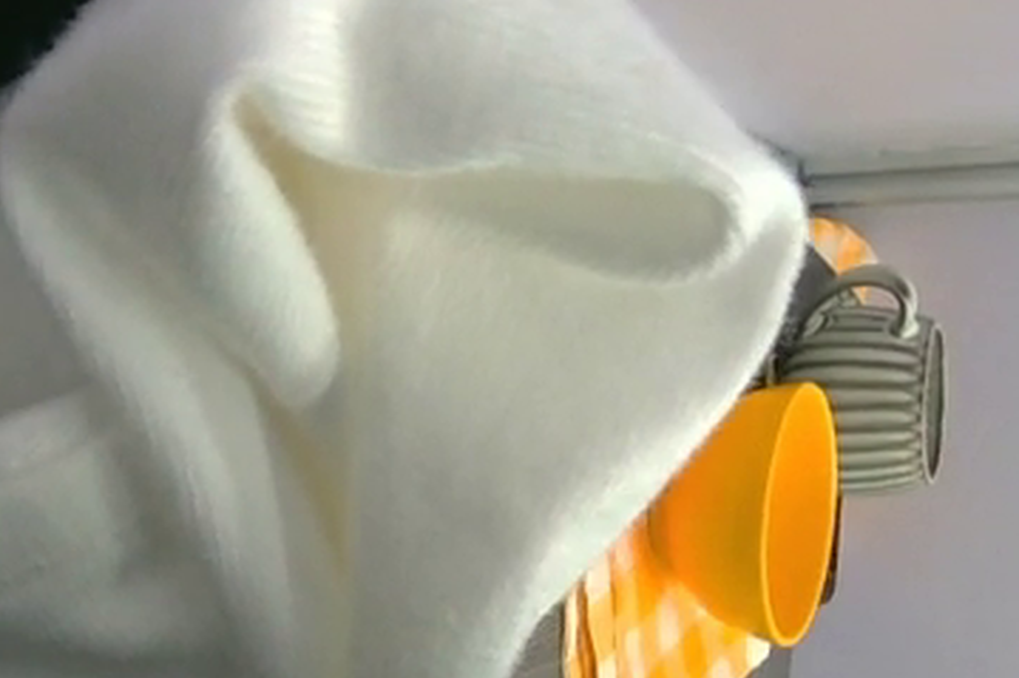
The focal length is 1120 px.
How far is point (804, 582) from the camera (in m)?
0.50
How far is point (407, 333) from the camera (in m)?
0.10
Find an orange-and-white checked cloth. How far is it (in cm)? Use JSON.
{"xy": [654, 668], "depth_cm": 47.6}
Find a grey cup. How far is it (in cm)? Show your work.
Location: (875, 356)
Edges: (819, 295), (933, 475)
Apparent span = sqrt((933 - 819)^2 + (475 - 295)^2) = 213 px
Physical span ≈ 10.9 cm
Depth = focal length * physical span / apparent span = 1120 * 10.9 / 213 = 57.3 cm
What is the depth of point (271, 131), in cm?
9.6
